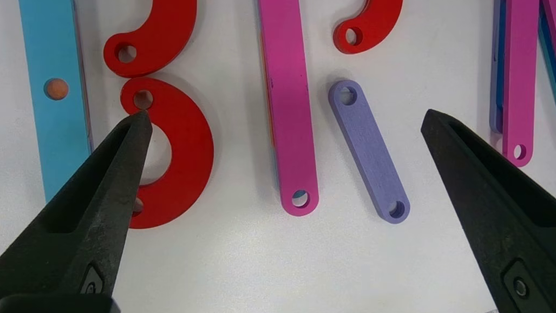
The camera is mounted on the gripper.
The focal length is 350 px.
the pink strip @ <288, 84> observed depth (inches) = 7.0
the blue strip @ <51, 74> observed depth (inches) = 5.8
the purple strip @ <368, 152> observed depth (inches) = 7.5
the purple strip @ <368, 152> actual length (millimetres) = 88
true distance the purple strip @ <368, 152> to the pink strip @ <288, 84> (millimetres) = 59
